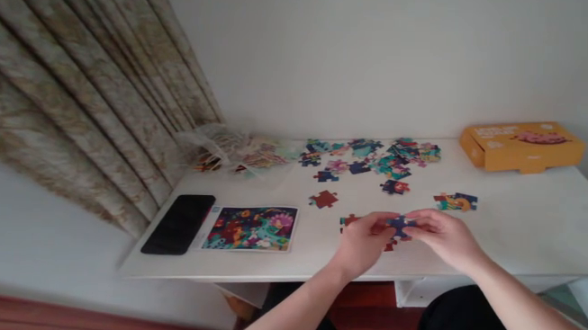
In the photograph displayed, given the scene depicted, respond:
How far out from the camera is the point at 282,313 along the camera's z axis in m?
0.304

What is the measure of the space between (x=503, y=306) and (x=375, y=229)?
206 millimetres

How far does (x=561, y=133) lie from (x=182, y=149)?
2.850ft

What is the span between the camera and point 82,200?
1.628 ft

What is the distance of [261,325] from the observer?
299 millimetres

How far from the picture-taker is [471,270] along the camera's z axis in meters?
0.309

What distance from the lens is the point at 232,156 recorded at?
2.192 feet

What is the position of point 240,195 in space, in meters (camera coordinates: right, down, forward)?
(-0.106, 0.090, 0.627)

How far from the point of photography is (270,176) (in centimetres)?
65.9

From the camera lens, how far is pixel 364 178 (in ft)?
1.973

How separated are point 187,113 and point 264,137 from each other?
0.567 ft

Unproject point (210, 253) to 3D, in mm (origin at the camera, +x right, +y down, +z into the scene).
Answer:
(-139, 209, 515)

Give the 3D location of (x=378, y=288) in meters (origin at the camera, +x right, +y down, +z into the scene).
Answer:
(0.341, 0.664, 1.032)

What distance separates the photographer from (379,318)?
91.4 centimetres

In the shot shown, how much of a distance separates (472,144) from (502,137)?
0.071 meters

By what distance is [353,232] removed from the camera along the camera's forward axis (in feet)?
1.237
